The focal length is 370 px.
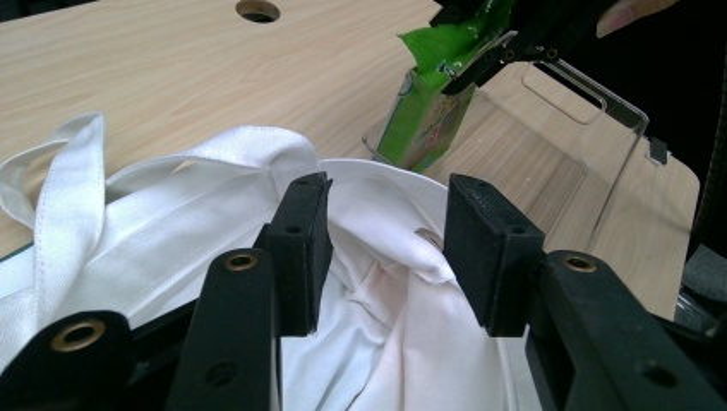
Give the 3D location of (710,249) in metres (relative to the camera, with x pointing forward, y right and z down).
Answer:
(1.205, 1.132, 0.142)

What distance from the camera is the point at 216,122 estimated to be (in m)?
0.318

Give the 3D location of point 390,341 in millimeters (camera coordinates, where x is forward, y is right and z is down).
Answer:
(224, 16, 82)

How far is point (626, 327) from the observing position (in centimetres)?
5.7

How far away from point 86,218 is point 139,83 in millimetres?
210

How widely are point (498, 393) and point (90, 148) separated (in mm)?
243

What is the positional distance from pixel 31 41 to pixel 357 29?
0.316m

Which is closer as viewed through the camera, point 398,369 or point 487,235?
point 487,235

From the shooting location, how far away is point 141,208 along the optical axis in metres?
0.173

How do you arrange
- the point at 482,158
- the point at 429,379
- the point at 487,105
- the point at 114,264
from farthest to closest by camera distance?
the point at 487,105 → the point at 482,158 → the point at 429,379 → the point at 114,264

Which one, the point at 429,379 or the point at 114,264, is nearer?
the point at 114,264

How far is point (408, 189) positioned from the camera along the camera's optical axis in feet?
0.665

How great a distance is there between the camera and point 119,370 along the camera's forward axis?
0.191 ft

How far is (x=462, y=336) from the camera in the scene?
0.203 m

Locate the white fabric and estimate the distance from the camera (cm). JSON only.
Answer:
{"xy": [206, 213], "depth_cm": 17.8}

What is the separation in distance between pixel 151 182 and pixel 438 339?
172 mm

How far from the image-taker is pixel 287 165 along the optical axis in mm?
176

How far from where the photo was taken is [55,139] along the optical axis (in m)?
0.232
